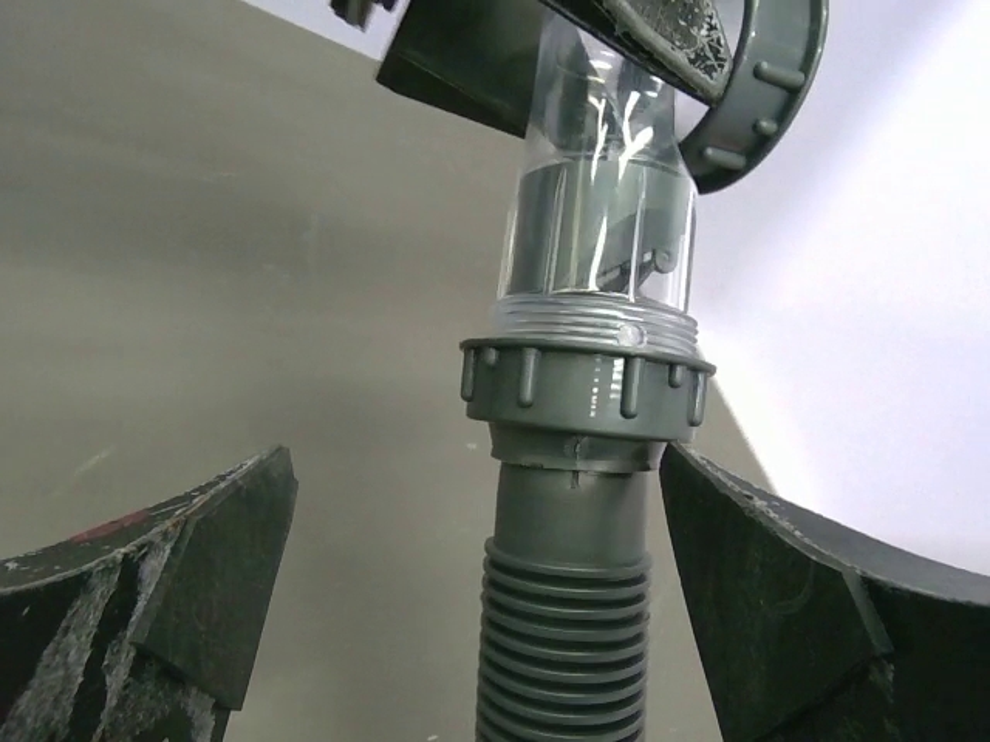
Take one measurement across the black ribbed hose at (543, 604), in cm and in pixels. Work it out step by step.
Physical span: about 3.9 cm
Opposite edges: (483, 602), (646, 608)
Span in the image = sqrt((646 - 483)^2 + (608 - 602)^2) = 163 px
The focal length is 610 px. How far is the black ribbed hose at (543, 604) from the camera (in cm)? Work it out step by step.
Depth = focal length * physical span / span in the image = 610 * 3.9 / 163 = 14.6 cm
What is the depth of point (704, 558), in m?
0.121
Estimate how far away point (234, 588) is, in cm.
11.2
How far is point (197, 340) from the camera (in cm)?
30.6
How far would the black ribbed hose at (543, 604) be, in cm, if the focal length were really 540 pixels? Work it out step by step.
Depth = focal length * physical span / span in the image = 540 * 3.9 / 163 = 12.9 cm
